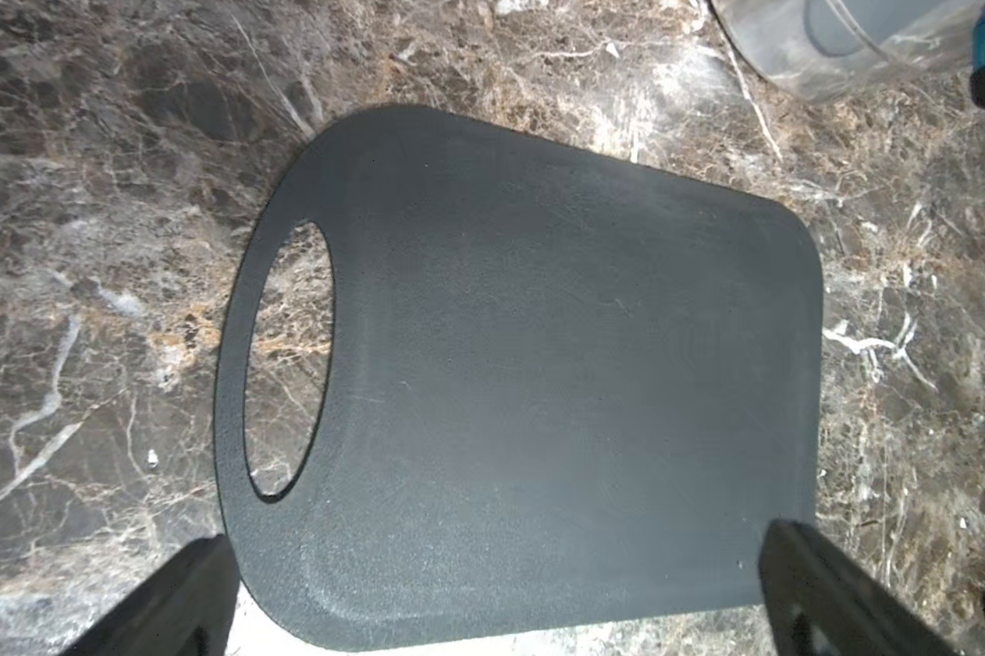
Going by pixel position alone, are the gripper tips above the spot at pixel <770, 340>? No.
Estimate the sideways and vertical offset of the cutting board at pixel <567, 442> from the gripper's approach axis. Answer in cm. The gripper should go 3.7 cm to the right and 9.4 cm down.
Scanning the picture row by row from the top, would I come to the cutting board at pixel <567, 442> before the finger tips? Yes.
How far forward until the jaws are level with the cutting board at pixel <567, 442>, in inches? That'd be 4.9 in.
